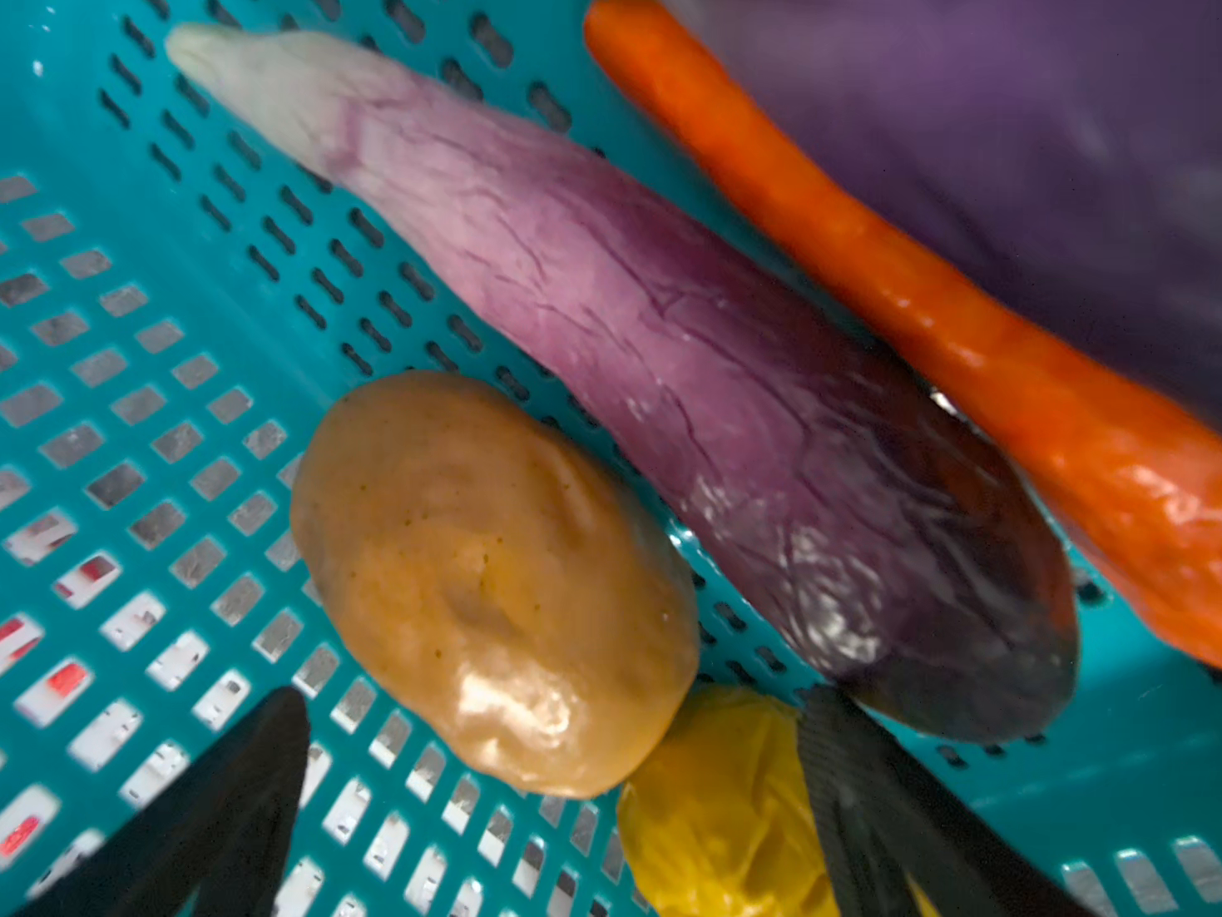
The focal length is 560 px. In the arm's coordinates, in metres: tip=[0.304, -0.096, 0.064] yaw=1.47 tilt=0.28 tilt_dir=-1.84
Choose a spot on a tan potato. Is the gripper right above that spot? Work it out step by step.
Tan potato: pixel (488, 585)
Where the gripper would land: (546, 718)
Error right in the image ~ -0.010 m
Error up in the image ~ 0.021 m
Image right, in the arm's axes = (cos(yaw), sin(yaw)) = (cos(1.47), sin(1.47)) = (0.101, 0.995)
Image up, in the arm's axes = (-sin(yaw), cos(yaw)) = (-0.995, 0.101)
Move = error right * image right + error up * image up = -0.010 * (0.101, 0.995) + 0.021 * (-0.995, 0.101) = (-0.022, -0.008) m
New position = tip + move = (0.304, -0.096) + (-0.022, -0.008) = (0.282, -0.104) m
Distance to move = sqrt((-0.022)**2 + (-0.008)**2) = 0.023 m
Lined up (within 0.02 m)? 0.023 >= 0.02, so no
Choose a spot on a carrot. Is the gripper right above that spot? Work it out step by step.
Carrot: pixel (957, 333)
Where the gripper would land: (546, 718)
Error right in the image ~ 0.052 m
Error up in the image ~ 0.062 m
Image right, in the arm's axes = (cos(yaw), sin(yaw)) = (cos(1.47), sin(1.47)) = (0.101, 0.995)
Image up, in the arm's axes = (-sin(yaw), cos(yaw)) = (-0.995, 0.101)
Move = error right * image right + error up * image up = 0.052 * (0.101, 0.995) + 0.062 * (-0.995, 0.101) = (-0.056, 0.058) m
New position = tip + move = (0.304, -0.096) + (-0.056, 0.058) = (0.248, -0.038) m
Distance to move = sqrt((-0.056)**2 + 0.058**2) = 0.081 m
Lined up (within 0.02 m)? 0.081 >= 0.02, so no
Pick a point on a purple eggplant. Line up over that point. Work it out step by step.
Purple eggplant: pixel (653, 333)
Where the gripper would land: (546, 718)
Error right in the image ~ 0.012 m
Error up in the image ~ 0.060 m
Image right, in the arm's axes = (cos(yaw), sin(yaw)) = (cos(1.47), sin(1.47)) = (0.101, 0.995)
Image up, in the arm's axes = (-sin(yaw), cos(yaw)) = (-0.995, 0.101)
Move = error right * image right + error up * image up = 0.012 * (0.101, 0.995) + 0.060 * (-0.995, 0.101) = (-0.058, 0.018) m
New position = tip + move = (0.304, -0.096) + (-0.058, 0.018) = (0.246, -0.078) m
Distance to move = sqrt((-0.058)**2 + 0.018**2) = 0.061 m
Lined up before moving (within 0.02 m)? 0.061 >= 0.02, so no
